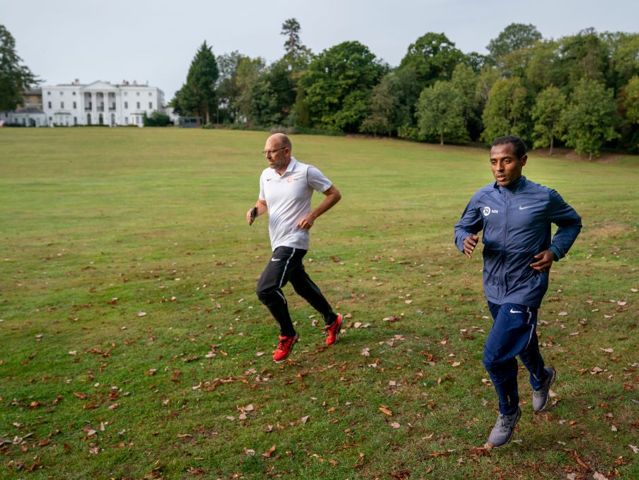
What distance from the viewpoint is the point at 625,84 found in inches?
2772

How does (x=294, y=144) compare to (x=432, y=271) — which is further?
(x=294, y=144)

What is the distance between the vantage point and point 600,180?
3456 centimetres

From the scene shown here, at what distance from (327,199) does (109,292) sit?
18.8 feet

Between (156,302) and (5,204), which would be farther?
(5,204)

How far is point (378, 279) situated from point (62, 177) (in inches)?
1215

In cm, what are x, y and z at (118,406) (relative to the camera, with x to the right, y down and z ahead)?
(-217, 179, 564)

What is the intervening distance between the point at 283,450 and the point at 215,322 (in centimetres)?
386

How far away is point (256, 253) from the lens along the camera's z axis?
1381 centimetres

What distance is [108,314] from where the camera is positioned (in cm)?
892

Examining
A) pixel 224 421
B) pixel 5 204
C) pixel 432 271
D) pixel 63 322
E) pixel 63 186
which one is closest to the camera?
pixel 224 421

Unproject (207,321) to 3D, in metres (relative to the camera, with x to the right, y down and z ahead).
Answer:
(-1.79, 1.31, 8.37)

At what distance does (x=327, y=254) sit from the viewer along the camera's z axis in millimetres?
13405

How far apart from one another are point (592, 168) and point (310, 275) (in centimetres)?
4807

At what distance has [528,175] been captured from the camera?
36889mm

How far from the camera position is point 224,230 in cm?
1717

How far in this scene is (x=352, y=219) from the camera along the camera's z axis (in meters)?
19.2

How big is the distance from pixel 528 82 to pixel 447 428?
3176 inches

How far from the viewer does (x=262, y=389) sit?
5984 millimetres

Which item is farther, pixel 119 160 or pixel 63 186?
pixel 119 160

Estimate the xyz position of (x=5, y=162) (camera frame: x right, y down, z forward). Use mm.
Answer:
(-25797, -6370, 43015)

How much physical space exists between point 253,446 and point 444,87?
78054 millimetres

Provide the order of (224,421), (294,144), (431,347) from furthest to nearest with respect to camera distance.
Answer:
(294,144), (431,347), (224,421)
